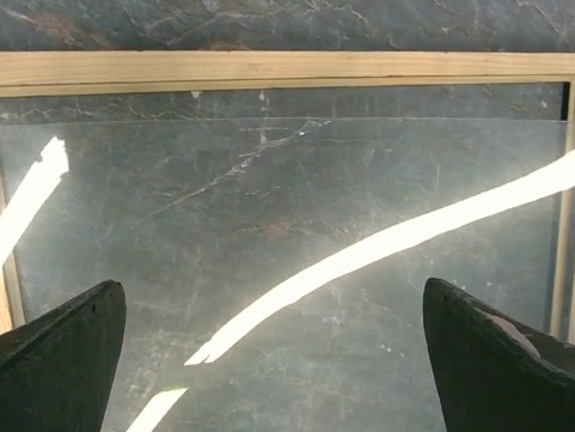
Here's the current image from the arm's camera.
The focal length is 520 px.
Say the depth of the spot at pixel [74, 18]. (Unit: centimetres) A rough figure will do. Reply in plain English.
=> From the viewpoint of this photo, the spot at pixel [74, 18] is 26 centimeters away.
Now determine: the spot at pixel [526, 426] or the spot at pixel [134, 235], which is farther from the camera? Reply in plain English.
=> Seen from the camera, of the spot at pixel [526, 426] and the spot at pixel [134, 235] the further one is the spot at pixel [134, 235].
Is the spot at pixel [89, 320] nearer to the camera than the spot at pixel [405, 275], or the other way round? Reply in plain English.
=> For the spot at pixel [405, 275] versus the spot at pixel [89, 320], closer to the camera is the spot at pixel [89, 320].
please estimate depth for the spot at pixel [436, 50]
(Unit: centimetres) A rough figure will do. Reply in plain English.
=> The z-distance from the camera to the spot at pixel [436, 50] is 35 centimeters.
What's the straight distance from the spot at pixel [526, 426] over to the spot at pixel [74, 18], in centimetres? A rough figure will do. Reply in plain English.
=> The spot at pixel [526, 426] and the spot at pixel [74, 18] are 27 centimeters apart.
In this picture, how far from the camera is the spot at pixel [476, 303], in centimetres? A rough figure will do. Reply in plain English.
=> The z-distance from the camera to the spot at pixel [476, 303] is 12 centimeters.
